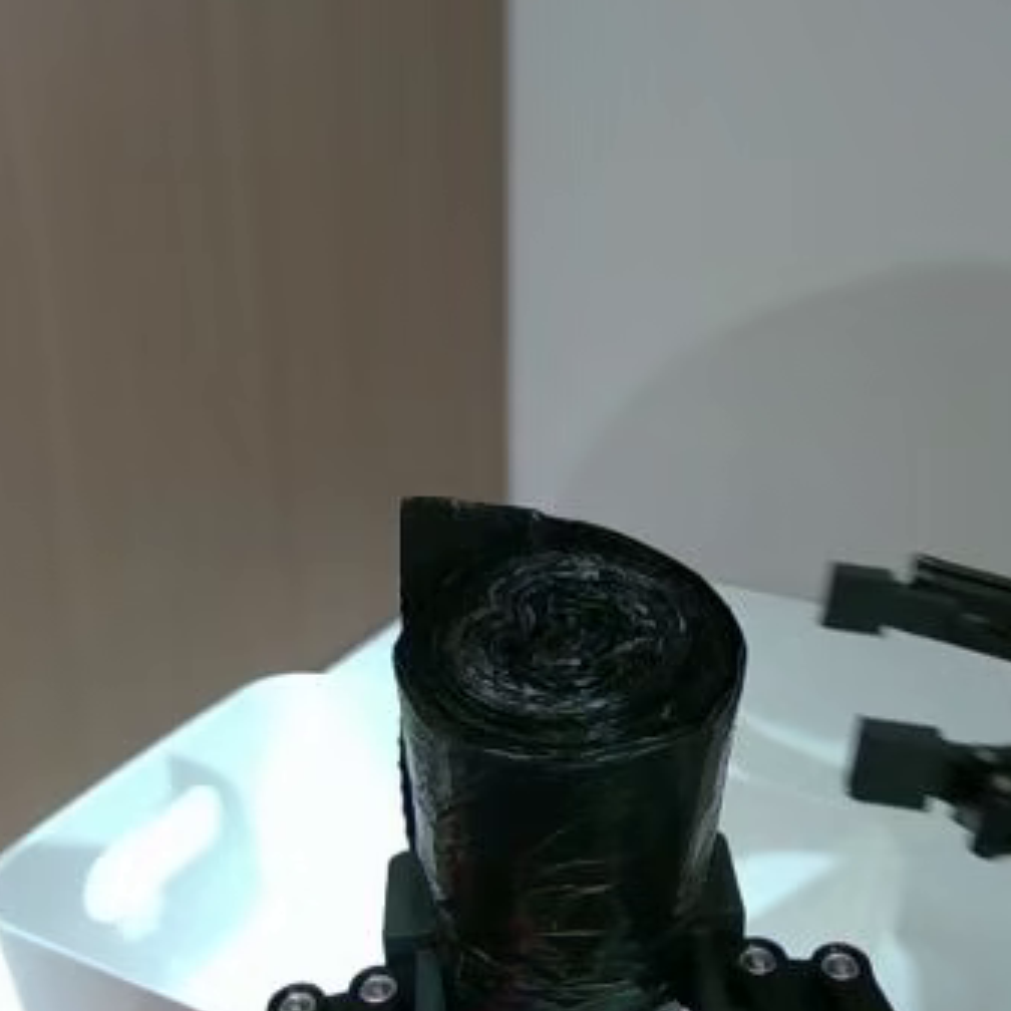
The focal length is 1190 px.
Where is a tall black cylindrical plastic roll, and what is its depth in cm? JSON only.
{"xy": [564, 660], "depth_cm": 15.8}
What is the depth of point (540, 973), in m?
0.165
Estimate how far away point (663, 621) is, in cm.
16.2
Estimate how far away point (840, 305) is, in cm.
81.2
